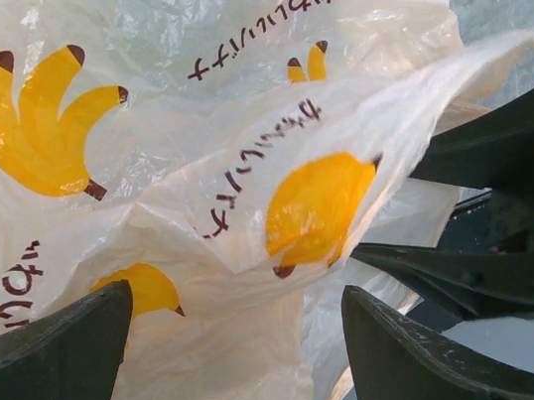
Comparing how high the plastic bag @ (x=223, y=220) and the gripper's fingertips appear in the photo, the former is higher.
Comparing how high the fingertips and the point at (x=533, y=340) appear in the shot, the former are higher.
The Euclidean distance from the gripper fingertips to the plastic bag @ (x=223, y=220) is 3 cm.
